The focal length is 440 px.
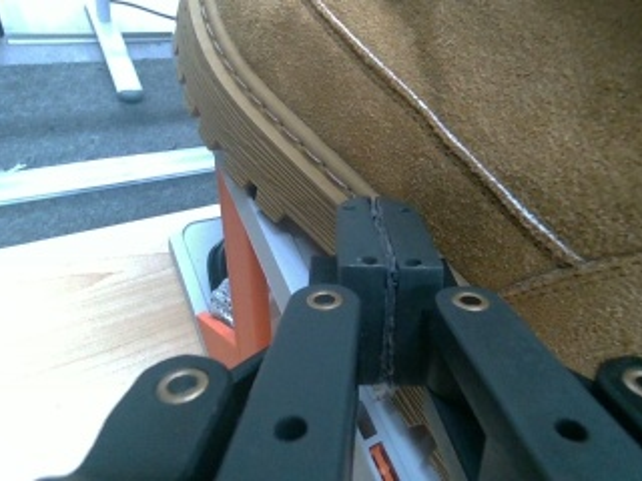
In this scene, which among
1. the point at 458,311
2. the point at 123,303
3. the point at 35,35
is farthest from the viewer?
the point at 35,35

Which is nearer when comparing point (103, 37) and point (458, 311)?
point (458, 311)

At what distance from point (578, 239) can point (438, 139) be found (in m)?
0.043

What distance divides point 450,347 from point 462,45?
0.082 m

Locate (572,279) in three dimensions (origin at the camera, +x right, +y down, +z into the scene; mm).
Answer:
(60, 9, 101)

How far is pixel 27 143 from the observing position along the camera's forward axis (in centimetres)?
109.9

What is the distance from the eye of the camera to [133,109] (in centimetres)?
126.0

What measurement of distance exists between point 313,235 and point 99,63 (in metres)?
1.452

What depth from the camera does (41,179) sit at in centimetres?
105.2

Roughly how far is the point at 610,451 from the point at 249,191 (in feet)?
0.427

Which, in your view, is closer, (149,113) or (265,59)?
(265,59)

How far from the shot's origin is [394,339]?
0.089 metres

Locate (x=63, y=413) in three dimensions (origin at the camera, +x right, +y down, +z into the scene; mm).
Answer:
(-143, 97, 249)

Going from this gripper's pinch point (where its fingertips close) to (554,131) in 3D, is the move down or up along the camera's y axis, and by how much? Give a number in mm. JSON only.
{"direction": "up", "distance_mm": 22}

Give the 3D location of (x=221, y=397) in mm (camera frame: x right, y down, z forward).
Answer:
(-13, 21, 59)

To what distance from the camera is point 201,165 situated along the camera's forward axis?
1206 millimetres

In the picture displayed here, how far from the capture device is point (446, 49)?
114 mm

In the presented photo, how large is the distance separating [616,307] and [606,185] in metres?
0.028

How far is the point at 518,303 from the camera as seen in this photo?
0.361ft

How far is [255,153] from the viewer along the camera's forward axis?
0.145 metres

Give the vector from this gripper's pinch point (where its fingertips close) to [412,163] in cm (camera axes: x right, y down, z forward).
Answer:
(1.4, -1.6, 1.1)

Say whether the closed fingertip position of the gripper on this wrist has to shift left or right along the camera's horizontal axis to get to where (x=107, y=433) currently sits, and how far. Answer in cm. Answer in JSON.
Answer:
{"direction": "left", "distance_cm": 3.7}

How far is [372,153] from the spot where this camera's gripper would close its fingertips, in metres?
0.029

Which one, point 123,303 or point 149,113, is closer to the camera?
point 123,303

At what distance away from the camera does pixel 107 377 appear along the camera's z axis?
26.5cm

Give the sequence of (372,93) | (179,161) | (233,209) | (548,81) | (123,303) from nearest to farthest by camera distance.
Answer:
1. (548,81)
2. (372,93)
3. (233,209)
4. (123,303)
5. (179,161)

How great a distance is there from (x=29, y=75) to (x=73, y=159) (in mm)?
328
